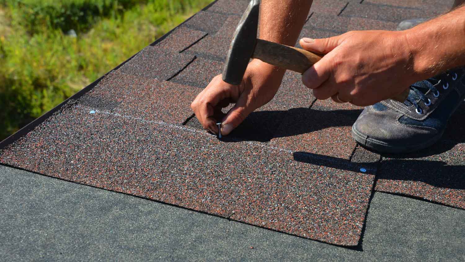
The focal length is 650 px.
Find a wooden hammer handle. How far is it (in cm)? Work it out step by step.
Location: (294, 58)
Endpoints: (256, 47), (407, 95)
Span in pixels = √((407 − 256)² + (95 − 47)²) = 158 px
Actual span ≈ 22.0 cm
Depth = focal length × actual span / span in pixels = 650 × 22.0 / 158 = 90.5 cm
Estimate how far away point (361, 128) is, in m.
1.032
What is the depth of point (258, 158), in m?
1.005
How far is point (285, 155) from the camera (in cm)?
101.1
